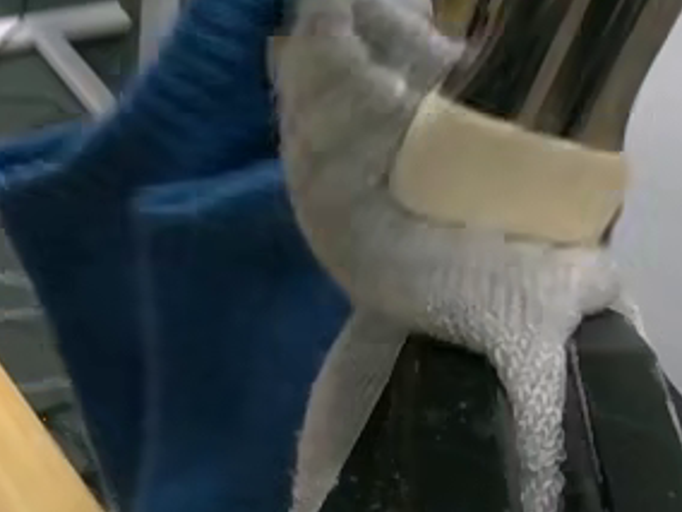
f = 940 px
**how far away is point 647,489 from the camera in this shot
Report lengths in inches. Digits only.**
2.5

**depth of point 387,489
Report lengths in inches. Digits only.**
2.7

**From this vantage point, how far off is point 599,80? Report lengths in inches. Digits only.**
3.1

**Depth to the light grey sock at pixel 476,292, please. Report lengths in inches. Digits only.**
3.1

